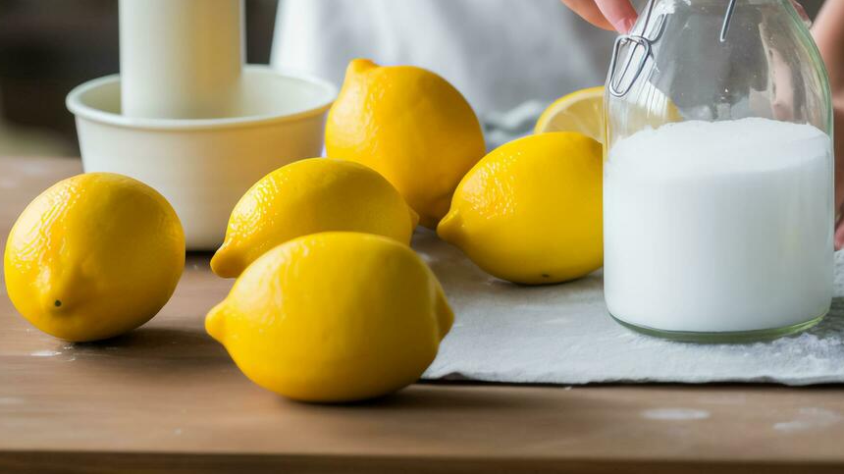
The length of the white bowl @ (203, 144) is what? Round it.
0.11 metres

Depth of the glass jar @ (718, 151) from the viewer? Round it.
1.00 metres

